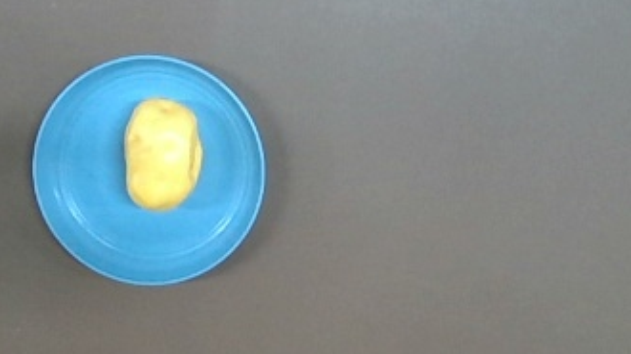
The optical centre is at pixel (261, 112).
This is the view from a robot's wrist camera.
Please provide the camera-relative position of the yellow potato as an (x, y, z) triple in inches, using the convention x right, y down, z forward. -3.0, 1.3, 23.6
